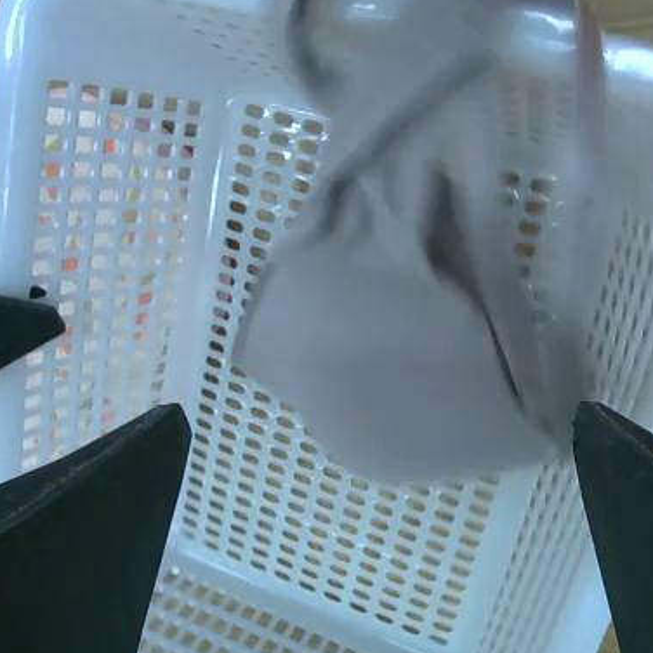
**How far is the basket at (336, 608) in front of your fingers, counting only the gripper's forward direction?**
Roughly 0.049 m.

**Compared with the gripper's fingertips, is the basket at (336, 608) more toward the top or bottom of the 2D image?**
Bottom.

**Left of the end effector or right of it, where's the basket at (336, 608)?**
Left.

